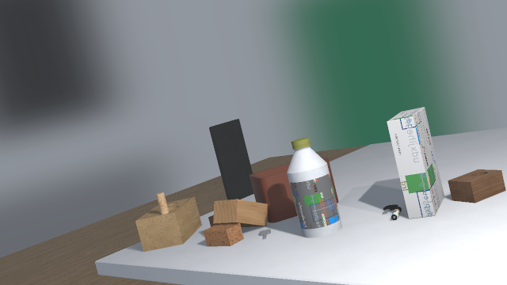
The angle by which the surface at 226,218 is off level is 67°.
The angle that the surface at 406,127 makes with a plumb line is 0°.
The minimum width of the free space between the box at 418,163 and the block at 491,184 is 1.6 centimeters.
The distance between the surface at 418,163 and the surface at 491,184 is 13.4 centimeters.
